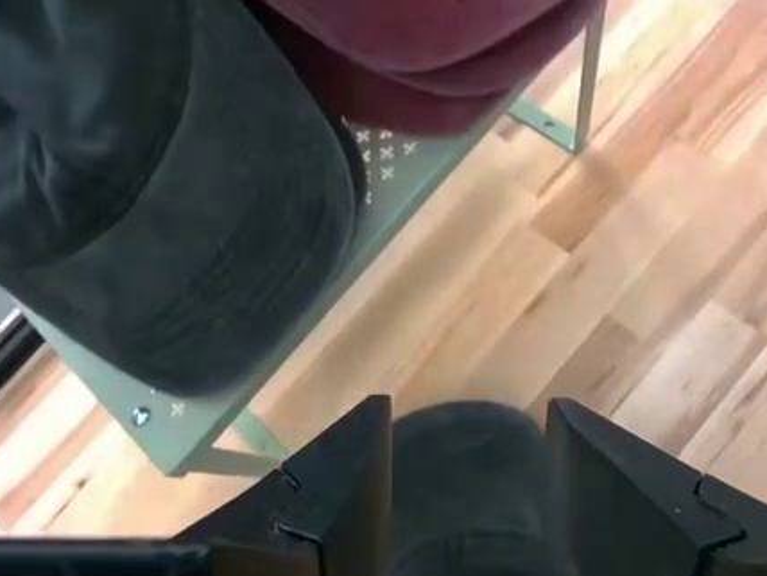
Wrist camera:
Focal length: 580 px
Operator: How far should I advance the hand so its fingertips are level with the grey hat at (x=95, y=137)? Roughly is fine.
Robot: That'd be 10 centimeters.
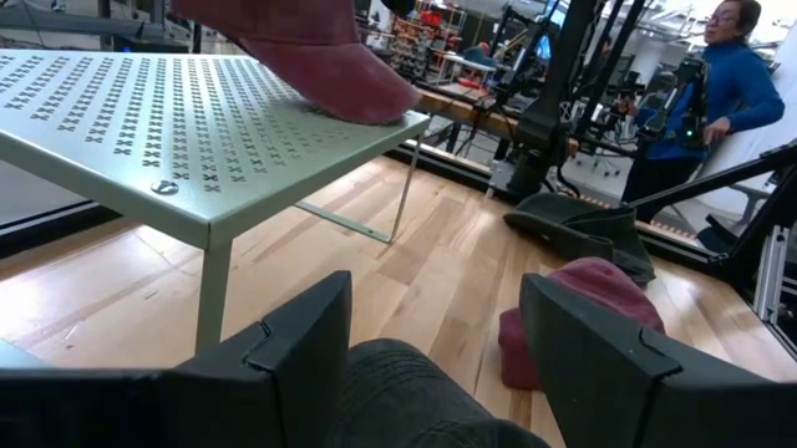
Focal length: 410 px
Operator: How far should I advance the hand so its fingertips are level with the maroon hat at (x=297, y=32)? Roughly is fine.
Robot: That'd be 24 centimeters.
